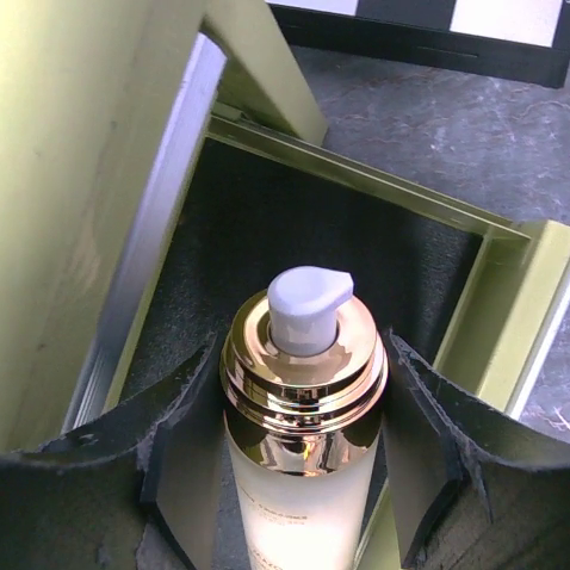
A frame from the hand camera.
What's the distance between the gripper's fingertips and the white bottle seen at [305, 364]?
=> I estimate 3.8 cm.
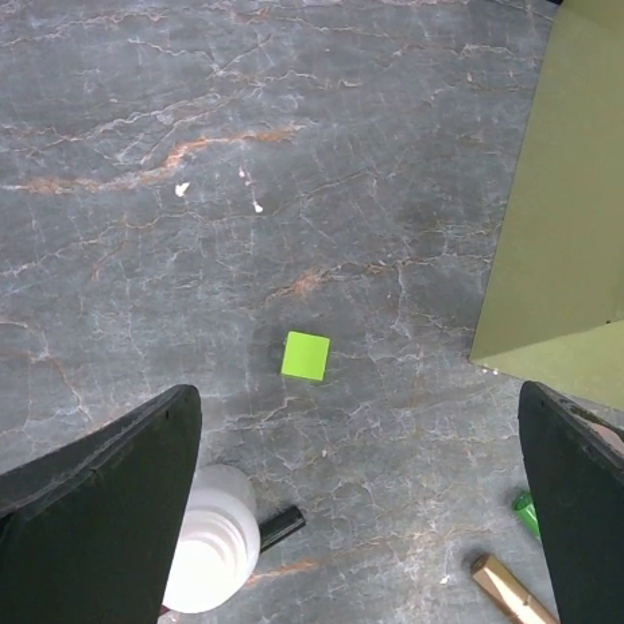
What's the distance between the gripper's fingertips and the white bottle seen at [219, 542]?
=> I estimate 8.7 cm.
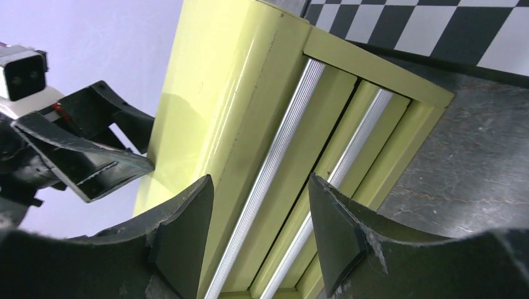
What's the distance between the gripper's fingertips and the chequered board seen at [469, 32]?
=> I estimate 16.9 cm.
